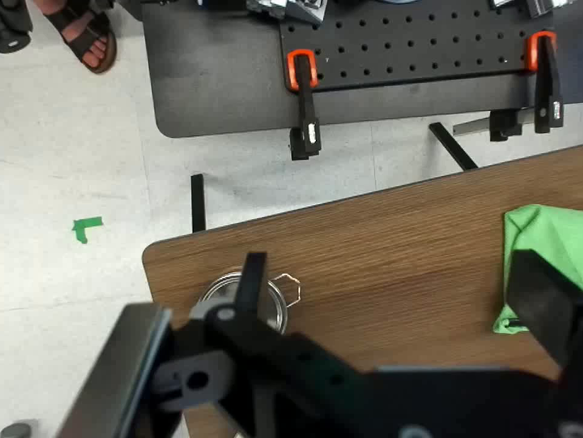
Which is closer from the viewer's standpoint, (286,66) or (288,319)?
(286,66)

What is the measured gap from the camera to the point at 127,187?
3.966 ft

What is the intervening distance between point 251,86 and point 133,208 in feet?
2.704

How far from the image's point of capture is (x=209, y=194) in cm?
122.4

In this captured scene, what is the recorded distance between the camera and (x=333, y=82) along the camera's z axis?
0.486m

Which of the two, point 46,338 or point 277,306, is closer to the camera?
point 277,306

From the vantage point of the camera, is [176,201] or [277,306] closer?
[277,306]

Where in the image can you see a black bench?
[218, 79]

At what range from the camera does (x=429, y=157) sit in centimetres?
122.5

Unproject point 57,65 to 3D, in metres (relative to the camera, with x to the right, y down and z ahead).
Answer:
(-0.585, -0.385, 1.158)

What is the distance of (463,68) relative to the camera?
0.490 metres

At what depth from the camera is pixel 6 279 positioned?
3.998ft

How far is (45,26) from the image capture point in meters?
1.146

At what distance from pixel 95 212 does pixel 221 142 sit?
1.244ft

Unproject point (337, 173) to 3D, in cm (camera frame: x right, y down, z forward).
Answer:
(12.8, -12.7, 122.5)

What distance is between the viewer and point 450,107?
0.504m

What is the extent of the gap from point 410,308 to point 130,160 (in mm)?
914

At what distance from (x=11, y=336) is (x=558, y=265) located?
130.9 cm
